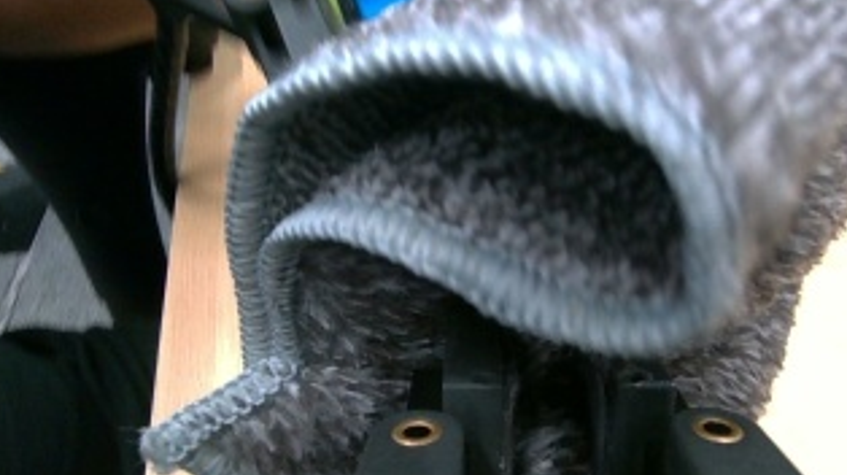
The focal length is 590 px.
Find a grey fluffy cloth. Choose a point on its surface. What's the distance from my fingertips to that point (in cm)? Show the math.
Where the fingertips would meet: pixel (531, 328), depth ≈ 11.2 cm
Grey fluffy cloth: pixel (554, 152), depth ≈ 6.7 cm
Ahead = object depth - fingertip depth = 6.7 - 11.2 = -4.5 cm
Right of the fingertips ≈ -0.1 cm
Down from the fingertips ≈ -2.3 cm
Straight-line distance = √(ahead² + right² + down²) = √((-4.5)² + (-0.1)² + (-2.3)²) = 5.1 cm
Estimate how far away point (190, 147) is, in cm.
32.0
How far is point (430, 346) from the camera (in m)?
0.095
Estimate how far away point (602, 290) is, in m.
0.063
